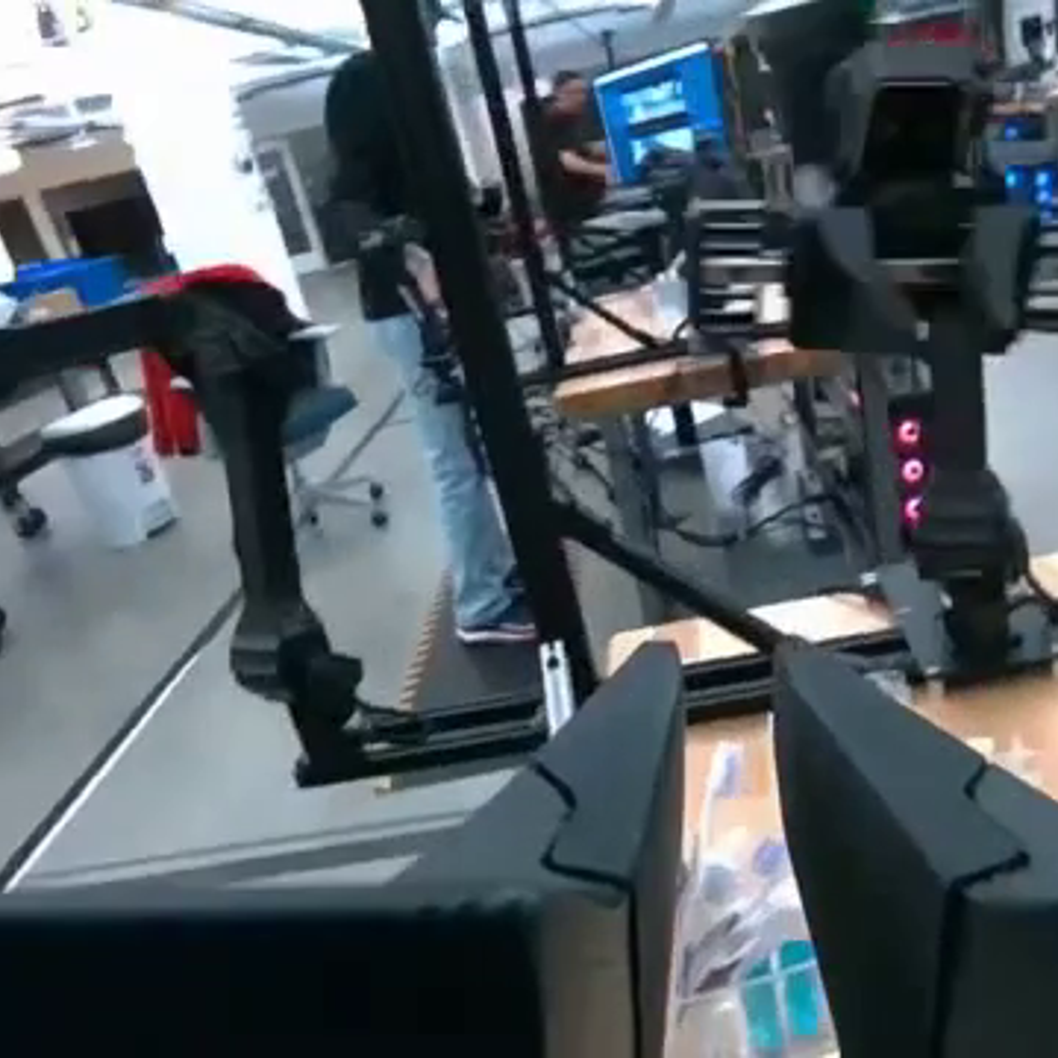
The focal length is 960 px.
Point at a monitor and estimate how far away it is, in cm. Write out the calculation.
Pixel: (656, 98)
Edges: (646, 59), (678, 150)
Span in pixels = sqrt((678 - 646)^2 + (150 - 59)^2) = 96 px
Physical span ≈ 33.5 cm
Depth = focal length * physical span / span in pixels = 960 * 33.5 / 96 = 335.0 cm
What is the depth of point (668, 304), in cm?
243.0
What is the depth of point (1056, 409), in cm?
352.6
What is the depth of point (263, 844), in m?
2.175
